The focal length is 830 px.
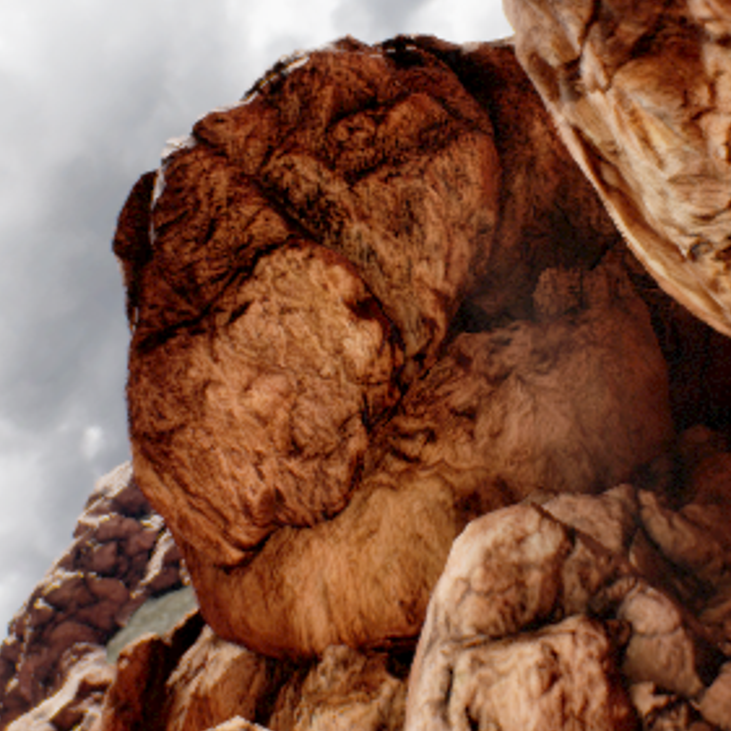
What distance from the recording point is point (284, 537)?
3633 cm

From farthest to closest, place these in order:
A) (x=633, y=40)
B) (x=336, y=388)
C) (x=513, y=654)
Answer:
(x=336, y=388) → (x=513, y=654) → (x=633, y=40)

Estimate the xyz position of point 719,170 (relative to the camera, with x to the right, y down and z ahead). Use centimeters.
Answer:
(559, -309, 1248)

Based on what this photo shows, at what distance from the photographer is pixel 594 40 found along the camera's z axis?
1322 cm

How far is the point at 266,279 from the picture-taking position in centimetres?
3053

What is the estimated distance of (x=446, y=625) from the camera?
28.4 meters

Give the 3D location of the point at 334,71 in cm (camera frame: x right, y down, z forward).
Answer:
(-118, -1147, 3099)

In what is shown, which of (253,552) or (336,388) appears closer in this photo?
(336,388)

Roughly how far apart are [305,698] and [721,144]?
95.7ft

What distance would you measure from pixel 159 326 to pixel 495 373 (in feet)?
47.7

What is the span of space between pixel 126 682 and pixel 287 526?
47.9ft

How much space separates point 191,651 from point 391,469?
1726 cm

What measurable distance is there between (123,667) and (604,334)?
2869 centimetres

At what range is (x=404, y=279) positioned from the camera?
32571mm

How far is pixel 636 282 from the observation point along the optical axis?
1501 inches

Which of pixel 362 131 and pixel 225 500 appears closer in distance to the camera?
pixel 362 131

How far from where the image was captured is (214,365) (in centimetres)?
3292

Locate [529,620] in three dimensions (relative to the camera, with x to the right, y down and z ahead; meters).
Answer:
(5.35, 7.92, 28.04)

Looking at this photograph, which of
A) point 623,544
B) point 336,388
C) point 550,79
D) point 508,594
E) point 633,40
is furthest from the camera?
point 336,388

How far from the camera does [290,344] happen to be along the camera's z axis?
31.7m

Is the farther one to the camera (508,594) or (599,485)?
(599,485)

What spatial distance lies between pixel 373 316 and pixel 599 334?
12116 mm

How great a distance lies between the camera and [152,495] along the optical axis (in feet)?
118
